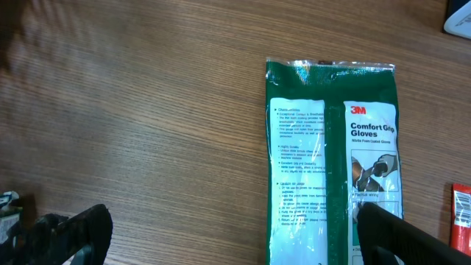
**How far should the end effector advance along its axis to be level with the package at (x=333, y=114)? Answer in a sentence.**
The along-axis distance from the fingertips to the package at (x=333, y=114) works out to 14.4 cm.

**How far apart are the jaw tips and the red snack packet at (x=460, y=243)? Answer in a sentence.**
The separation between the fingertips and the red snack packet at (x=460, y=243) measures 26.3 cm.

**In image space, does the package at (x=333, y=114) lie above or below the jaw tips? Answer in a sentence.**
The package at (x=333, y=114) appears above the jaw tips in the camera image.

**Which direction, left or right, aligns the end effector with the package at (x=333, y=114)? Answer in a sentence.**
With the gripper as reference, the package at (x=333, y=114) sits to the right.

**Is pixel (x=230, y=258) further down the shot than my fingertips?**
Yes.

